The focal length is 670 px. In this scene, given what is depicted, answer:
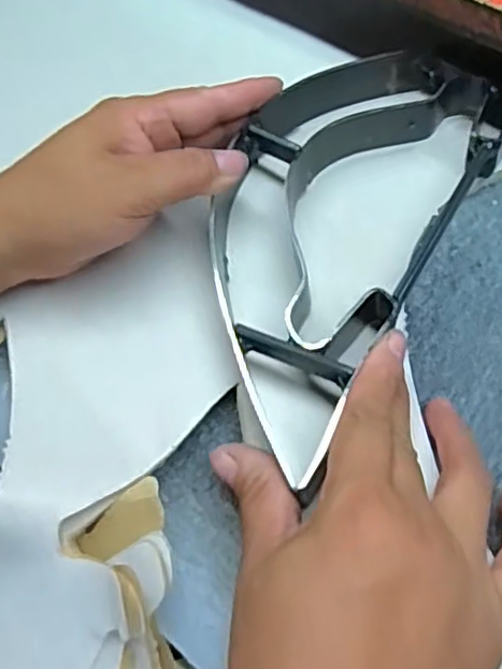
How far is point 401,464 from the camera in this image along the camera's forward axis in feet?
0.814

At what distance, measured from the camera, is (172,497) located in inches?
12.14

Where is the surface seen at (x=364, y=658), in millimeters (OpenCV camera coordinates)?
(35, 93, 207)

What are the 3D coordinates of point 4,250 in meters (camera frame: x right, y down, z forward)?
(-0.104, -0.038, 0.304)

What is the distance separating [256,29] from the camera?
0.419 m

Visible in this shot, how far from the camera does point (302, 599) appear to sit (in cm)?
21.5

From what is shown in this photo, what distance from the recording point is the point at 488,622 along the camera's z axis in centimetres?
23.0

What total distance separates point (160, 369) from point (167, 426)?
0.090ft

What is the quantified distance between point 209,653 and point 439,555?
104 millimetres

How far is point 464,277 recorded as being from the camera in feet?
1.077

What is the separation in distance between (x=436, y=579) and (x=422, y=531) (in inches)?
0.58

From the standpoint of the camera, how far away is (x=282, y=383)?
0.307 meters

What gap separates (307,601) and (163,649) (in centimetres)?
10.5

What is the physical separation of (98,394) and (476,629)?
17.8 cm

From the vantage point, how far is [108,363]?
1.052 feet

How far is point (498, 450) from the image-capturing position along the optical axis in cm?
28.8

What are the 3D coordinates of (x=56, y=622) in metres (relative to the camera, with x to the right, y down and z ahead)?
(-0.073, 0.109, 0.291)

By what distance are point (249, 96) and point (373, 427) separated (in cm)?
18.1
